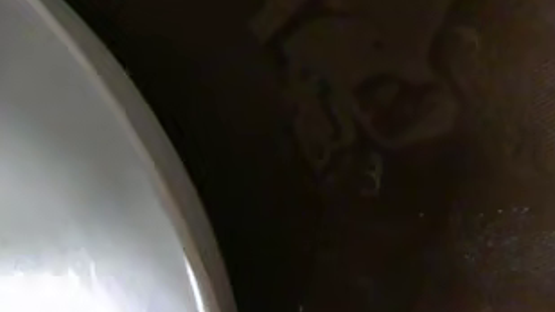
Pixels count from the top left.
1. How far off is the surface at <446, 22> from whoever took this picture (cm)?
about 8.2 centimetres
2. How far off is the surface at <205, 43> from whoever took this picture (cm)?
about 9.6 centimetres
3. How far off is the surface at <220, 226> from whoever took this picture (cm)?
about 10.2 centimetres
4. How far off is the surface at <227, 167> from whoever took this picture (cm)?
about 10.0 centimetres
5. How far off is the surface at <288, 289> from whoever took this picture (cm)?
about 10.3 centimetres
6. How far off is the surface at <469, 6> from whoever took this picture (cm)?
about 8.1 centimetres
